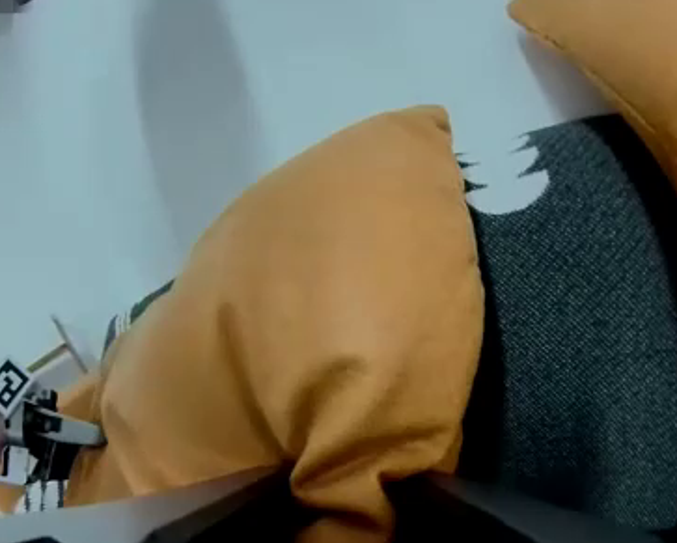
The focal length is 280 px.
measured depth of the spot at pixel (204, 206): 40.2cm
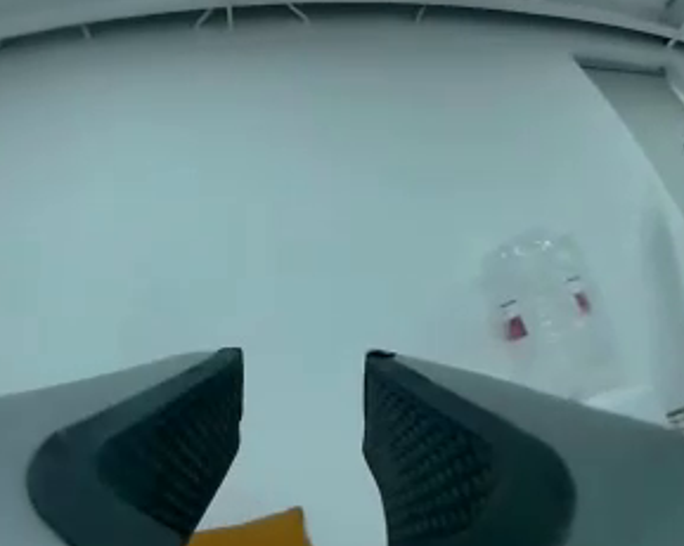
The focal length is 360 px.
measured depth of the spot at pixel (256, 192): 116.4cm
